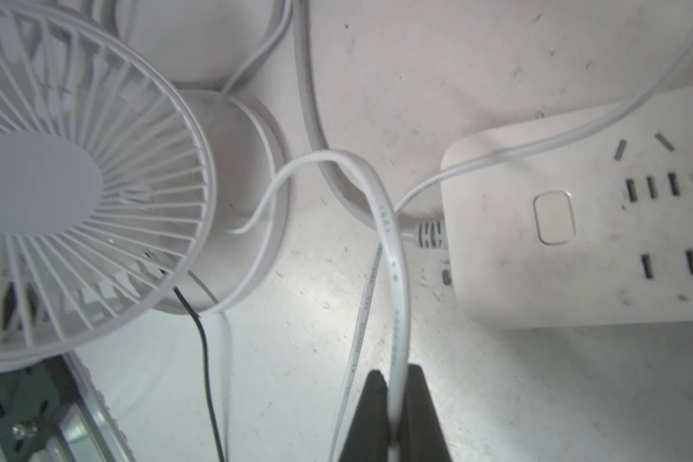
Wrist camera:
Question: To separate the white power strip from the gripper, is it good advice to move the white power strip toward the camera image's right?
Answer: yes

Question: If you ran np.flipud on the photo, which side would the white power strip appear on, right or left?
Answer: right

